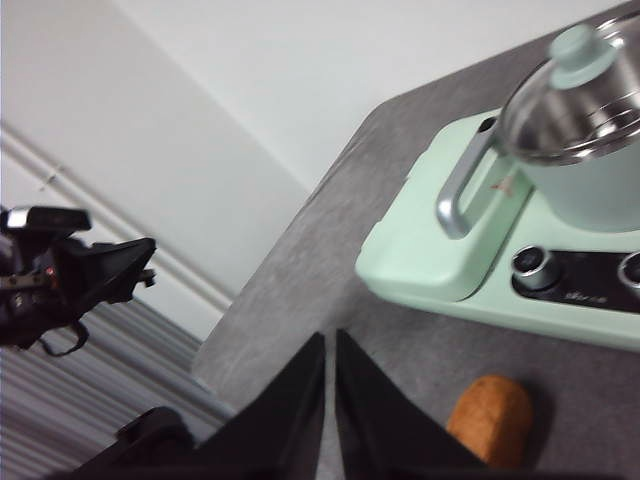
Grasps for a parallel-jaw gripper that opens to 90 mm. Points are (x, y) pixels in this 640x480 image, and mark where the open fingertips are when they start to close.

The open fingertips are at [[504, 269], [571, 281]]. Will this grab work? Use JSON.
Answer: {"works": true}

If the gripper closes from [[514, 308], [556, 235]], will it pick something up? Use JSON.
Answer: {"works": false, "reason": "blocked"}

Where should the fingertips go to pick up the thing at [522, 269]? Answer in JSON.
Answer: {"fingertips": [[507, 259], [573, 285]]}

